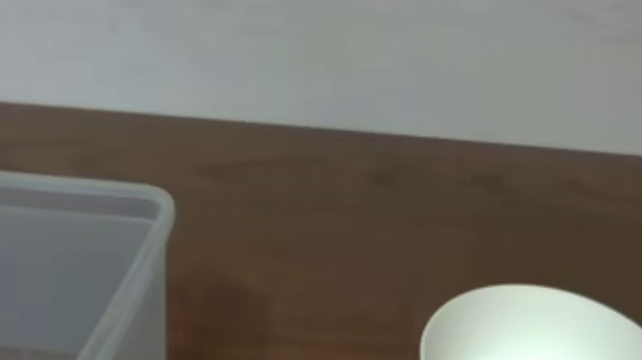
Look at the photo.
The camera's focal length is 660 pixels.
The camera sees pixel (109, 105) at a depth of 0.619 m.
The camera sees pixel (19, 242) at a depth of 0.324 m.
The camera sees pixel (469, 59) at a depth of 0.563 m.
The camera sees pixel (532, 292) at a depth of 0.332 m.
